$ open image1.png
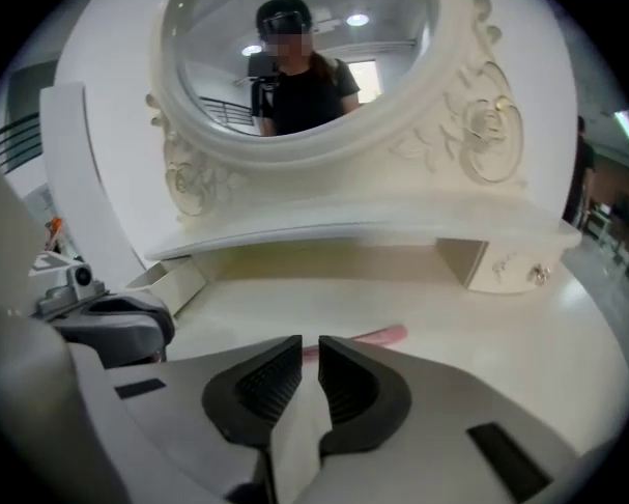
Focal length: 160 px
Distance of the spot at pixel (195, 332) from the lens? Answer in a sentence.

As far as I can tell, the spot at pixel (195, 332) is 168 millimeters from the camera.

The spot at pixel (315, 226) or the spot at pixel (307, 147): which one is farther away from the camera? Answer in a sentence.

Of the spot at pixel (315, 226) and the spot at pixel (307, 147), the camera is farther from the spot at pixel (307, 147).

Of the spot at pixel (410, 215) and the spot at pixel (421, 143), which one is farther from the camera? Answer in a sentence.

Comparing how far the spot at pixel (421, 143) and the spot at pixel (410, 215) are from the camera, the farther is the spot at pixel (421, 143).

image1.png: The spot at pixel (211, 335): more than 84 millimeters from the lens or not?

yes

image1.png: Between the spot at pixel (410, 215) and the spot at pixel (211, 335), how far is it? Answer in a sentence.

distance from the spot at pixel (211, 335) to the spot at pixel (410, 215) is roughly 258 millimeters

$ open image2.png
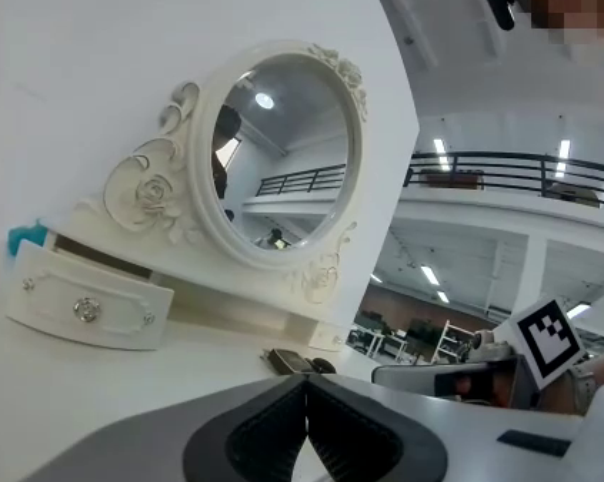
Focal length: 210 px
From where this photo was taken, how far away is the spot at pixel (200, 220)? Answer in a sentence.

The camera sees the spot at pixel (200, 220) at a depth of 413 millimeters.

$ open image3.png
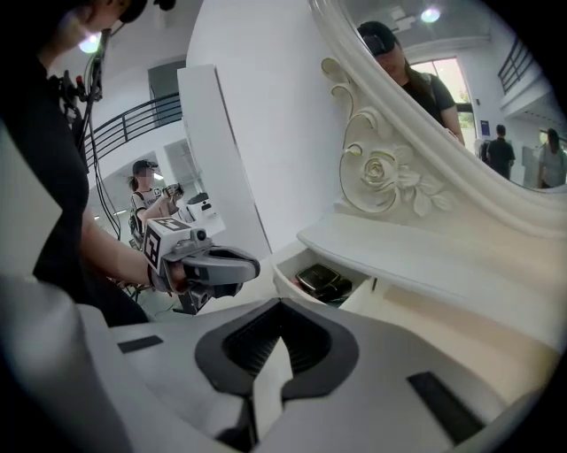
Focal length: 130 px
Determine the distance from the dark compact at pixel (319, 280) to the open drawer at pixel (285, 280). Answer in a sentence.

The distance separating the dark compact at pixel (319, 280) and the open drawer at pixel (285, 280) is roughly 79 millimeters.

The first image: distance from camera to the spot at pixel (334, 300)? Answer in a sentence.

The camera's distance to the spot at pixel (334, 300) comes out to 180 millimeters.

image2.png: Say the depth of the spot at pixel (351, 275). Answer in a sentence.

The camera sees the spot at pixel (351, 275) at a depth of 794 millimeters.

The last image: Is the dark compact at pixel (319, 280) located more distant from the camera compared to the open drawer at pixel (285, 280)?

yes

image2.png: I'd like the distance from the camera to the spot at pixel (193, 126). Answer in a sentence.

Measured from the camera, the spot at pixel (193, 126) is 370 millimeters away.

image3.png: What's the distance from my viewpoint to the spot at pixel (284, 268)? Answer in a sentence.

From the lens, the spot at pixel (284, 268) is about 247 millimeters away.

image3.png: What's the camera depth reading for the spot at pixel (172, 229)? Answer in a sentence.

The camera is separated from the spot at pixel (172, 229) by 170 millimeters.

